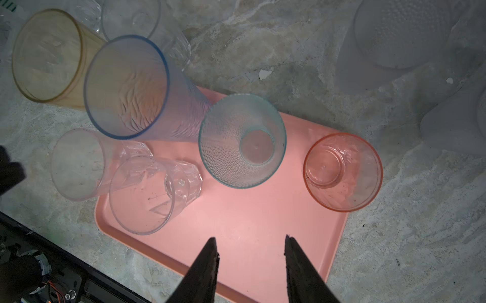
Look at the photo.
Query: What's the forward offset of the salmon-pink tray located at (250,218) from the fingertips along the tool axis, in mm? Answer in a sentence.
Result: Along the gripper's pointing direction, the salmon-pink tray located at (250,218) lies ahead of the fingertips by 127 mm.
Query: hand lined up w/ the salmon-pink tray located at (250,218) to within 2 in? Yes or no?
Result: no
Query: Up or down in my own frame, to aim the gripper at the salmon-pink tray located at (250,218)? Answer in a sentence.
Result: For pointing at the salmon-pink tray located at (250,218), the required vertical shift in gripper coordinates is down.
